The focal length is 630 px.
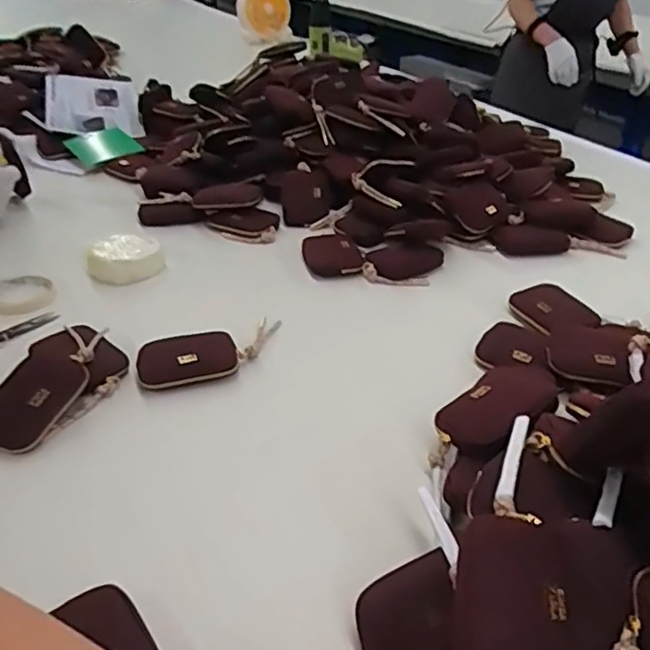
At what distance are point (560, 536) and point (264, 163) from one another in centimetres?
95.3

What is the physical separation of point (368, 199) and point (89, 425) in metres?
0.605

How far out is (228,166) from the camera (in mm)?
1223

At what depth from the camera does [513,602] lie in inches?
16.61

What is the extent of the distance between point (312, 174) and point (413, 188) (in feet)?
0.667

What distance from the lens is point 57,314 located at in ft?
2.825

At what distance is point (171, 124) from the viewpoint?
139.5 cm

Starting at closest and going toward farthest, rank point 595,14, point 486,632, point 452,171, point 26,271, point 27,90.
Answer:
point 486,632
point 26,271
point 452,171
point 27,90
point 595,14

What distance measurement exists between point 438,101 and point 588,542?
1.071 meters

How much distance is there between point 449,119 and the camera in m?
1.303

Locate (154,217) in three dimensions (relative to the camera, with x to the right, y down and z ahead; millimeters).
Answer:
(-302, -191, 1119)

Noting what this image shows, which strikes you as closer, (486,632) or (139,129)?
(486,632)

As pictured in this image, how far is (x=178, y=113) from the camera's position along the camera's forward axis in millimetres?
1452

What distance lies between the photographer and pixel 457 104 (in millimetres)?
1317

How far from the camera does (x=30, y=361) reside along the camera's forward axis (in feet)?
2.313

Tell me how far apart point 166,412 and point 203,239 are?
1.467 feet

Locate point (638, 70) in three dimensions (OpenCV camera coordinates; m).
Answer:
(1.169, -0.948, 2.351)

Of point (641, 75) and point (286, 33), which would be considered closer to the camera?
point (641, 75)

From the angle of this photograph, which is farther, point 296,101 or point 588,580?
point 296,101

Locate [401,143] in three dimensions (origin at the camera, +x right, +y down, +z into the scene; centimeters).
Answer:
(14.2, -33.6, 116.8)

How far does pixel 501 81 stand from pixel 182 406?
7.244 feet

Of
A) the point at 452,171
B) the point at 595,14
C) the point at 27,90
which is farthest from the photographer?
the point at 595,14

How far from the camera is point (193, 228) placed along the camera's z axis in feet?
3.673
